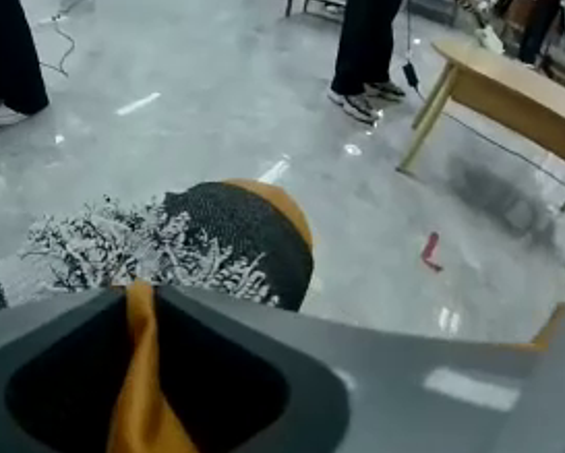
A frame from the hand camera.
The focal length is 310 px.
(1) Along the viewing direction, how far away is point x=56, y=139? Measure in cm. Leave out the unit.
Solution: 99.4
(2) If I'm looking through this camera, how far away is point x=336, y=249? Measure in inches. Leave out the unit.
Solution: 40.6
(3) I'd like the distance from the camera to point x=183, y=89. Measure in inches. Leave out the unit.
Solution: 56.7
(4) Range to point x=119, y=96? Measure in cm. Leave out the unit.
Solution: 128.4
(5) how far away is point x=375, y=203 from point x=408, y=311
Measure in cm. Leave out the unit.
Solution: 39.9
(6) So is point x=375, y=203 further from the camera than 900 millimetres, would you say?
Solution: yes
